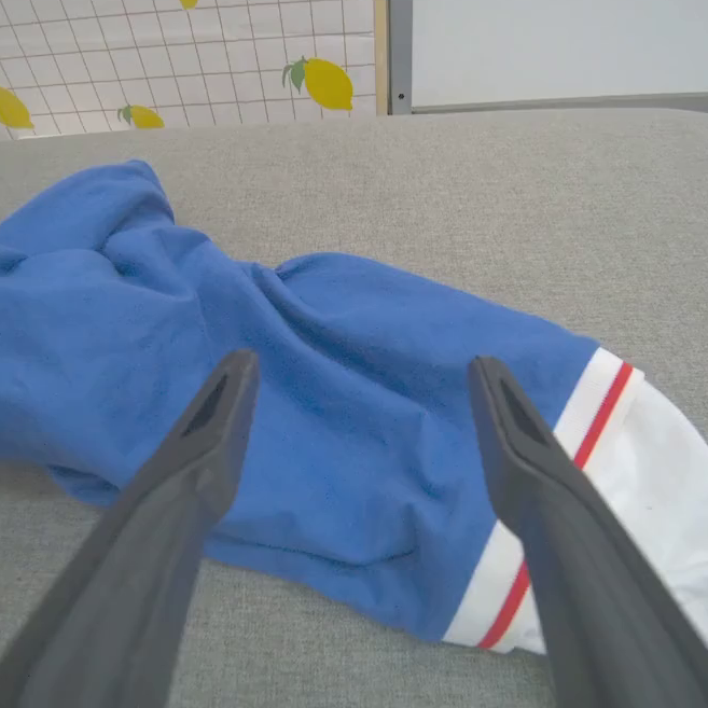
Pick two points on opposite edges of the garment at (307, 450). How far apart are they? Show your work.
True size ~ 14.0 cm
Opposite edges: (271, 574), (365, 259)
Size in pixels = sqrt((365 - 271)**2 + (574 - 259)**2) = 329 px
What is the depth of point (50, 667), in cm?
5.2
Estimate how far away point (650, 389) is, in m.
0.20
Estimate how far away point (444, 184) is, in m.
0.35
